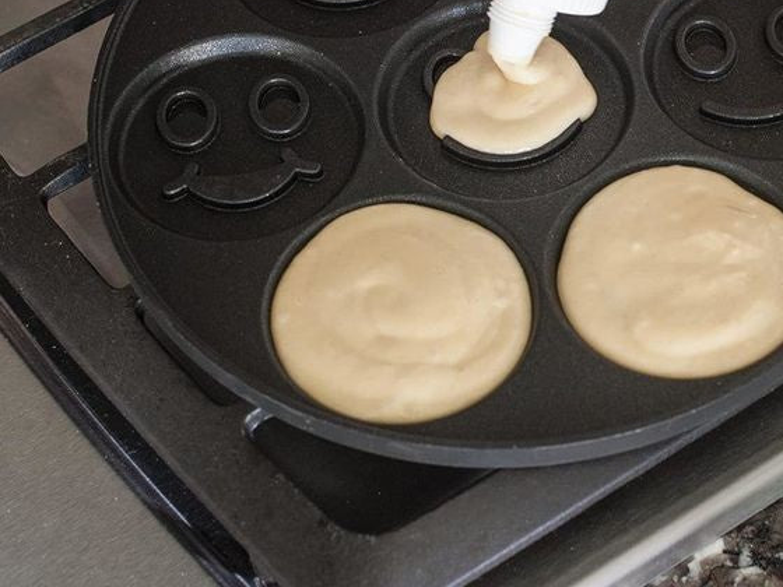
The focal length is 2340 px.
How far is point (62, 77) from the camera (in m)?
0.81
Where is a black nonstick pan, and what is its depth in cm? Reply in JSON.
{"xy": [357, 64], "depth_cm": 75.4}
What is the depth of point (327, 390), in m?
0.69
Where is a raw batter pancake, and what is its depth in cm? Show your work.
Position in the image: (400, 313)
Edges: (271, 327), (529, 302)
Size in the image = √((529 − 271)² + (327 − 302)²) = 259 px
Real size ≈ 7.8 cm
Distance from the camera = focal length × real size ÷ size in the image = 2340 × 7.8 ÷ 259 = 70.5 cm
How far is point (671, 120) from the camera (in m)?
0.74
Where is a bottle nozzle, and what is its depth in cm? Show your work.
Position in the image: (516, 30)
Edges: (498, 63), (532, 6)
Size in the image = √((532 − 498)² + (63 − 6)²) = 66 px
Real size ≈ 2.0 cm
Distance from the camera = focal length × real size ÷ size in the image = 2340 × 2.0 ÷ 66 = 70.9 cm
